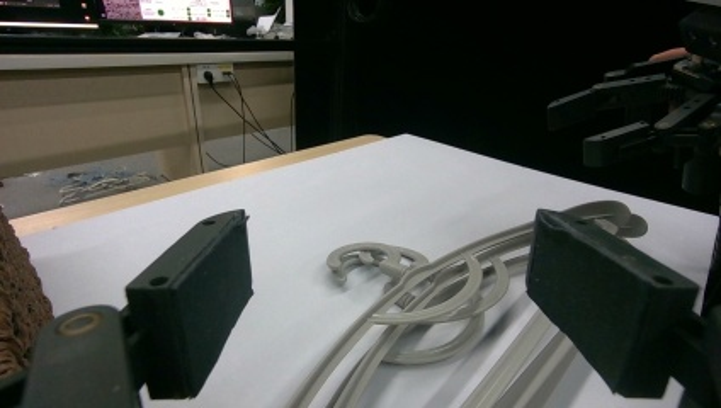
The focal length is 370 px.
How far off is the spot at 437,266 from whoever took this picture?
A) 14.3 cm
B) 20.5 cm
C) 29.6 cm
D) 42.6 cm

C) 29.6 cm

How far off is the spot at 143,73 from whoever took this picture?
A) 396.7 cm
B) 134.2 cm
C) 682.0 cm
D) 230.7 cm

B) 134.2 cm

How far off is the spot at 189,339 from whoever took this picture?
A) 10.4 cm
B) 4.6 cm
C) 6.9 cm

C) 6.9 cm

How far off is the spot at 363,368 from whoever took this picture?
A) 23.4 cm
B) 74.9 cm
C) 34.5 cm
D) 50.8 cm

A) 23.4 cm

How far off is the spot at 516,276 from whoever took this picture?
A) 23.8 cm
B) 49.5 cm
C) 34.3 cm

C) 34.3 cm

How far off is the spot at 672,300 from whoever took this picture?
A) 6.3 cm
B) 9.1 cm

A) 6.3 cm

